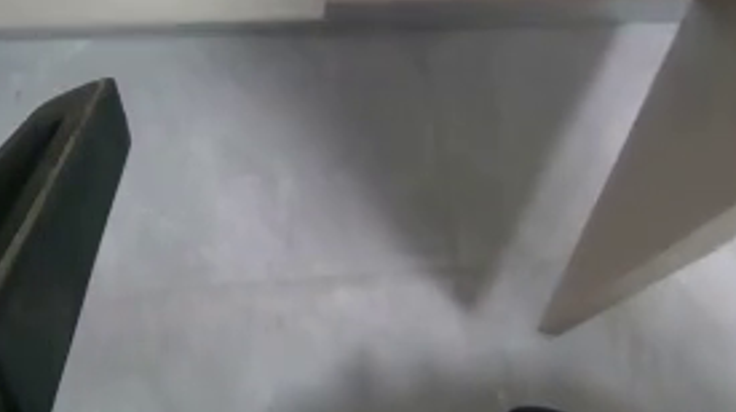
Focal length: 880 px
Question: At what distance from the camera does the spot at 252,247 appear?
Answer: 836 millimeters

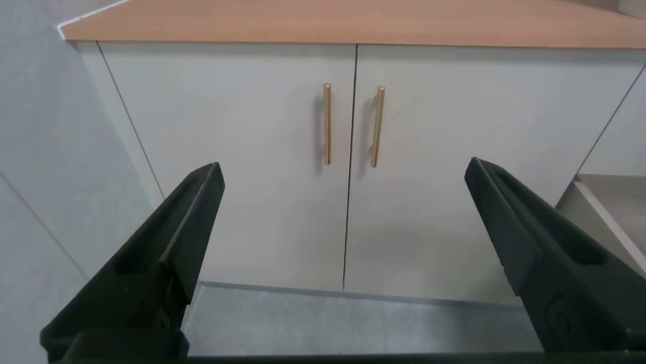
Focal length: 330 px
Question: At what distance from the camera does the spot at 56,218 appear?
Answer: 497 millimeters

